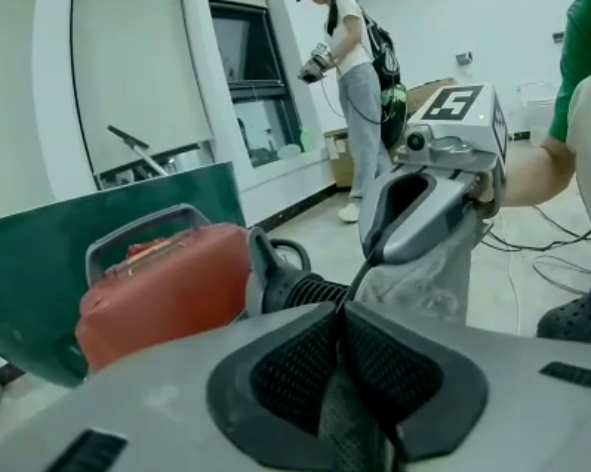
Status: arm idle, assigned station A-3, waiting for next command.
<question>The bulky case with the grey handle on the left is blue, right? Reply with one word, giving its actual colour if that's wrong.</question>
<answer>Red</answer>
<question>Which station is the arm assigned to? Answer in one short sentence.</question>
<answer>The arm is assigned to station A-3.</answer>
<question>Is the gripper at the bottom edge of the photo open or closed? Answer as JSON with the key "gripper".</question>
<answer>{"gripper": "closed"}</answer>
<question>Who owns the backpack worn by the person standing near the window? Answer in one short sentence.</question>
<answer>The photo can't tell me who owns the backpack.</answer>
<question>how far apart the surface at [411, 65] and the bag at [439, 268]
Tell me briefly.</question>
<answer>Measured in 3D, the distance from the surface at [411, 65] to the bag at [439, 268] is 119.4 inches.</answer>
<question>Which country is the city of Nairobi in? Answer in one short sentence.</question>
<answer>Nairobi is in Kenya.</answer>
